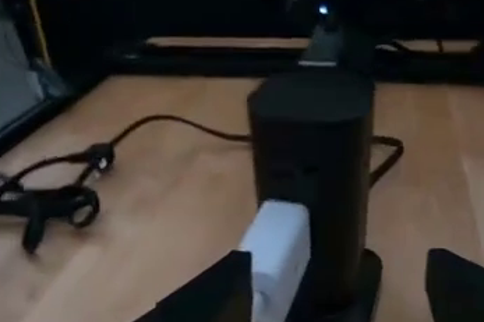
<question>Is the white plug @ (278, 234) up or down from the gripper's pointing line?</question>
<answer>down</answer>
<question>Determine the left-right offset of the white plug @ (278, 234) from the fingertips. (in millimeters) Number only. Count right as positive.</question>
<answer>-18</answer>
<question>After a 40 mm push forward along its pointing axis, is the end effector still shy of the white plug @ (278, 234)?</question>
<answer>yes</answer>
